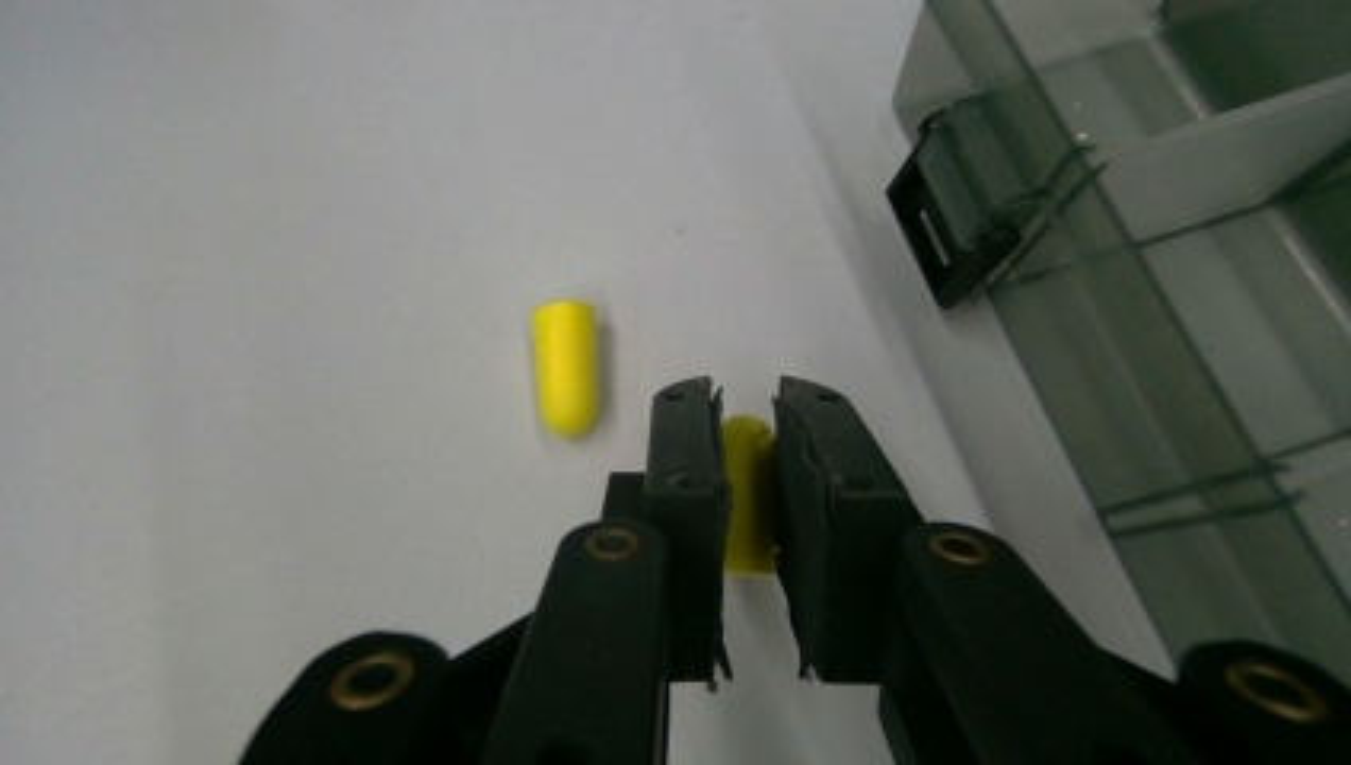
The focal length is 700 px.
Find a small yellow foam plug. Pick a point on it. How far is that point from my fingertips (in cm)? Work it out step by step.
Where the fingertips would meet: pixel (729, 422), depth ≈ 11.2 cm
Small yellow foam plug: pixel (747, 486), depth ≈ 8.9 cm
Ahead = object depth − fingertip depth = 8.9 − 11.2 = -2.3 cm
Right of the fingertips ≈ 0.1 cm
Down from the fingertips ≈ 0.7 cm
Distance = √(ahead² + right² + down²) = √((-2.3)² + 0.1² + 0.7²) = 2.4 cm
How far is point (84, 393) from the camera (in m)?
0.14
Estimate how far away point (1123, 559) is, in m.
0.12
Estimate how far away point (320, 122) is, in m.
0.16
